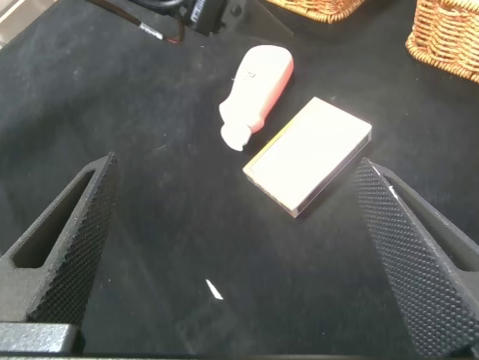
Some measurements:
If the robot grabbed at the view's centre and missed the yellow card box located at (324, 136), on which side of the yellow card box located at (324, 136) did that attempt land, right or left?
Left
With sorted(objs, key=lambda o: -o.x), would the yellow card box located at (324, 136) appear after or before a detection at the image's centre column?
Before
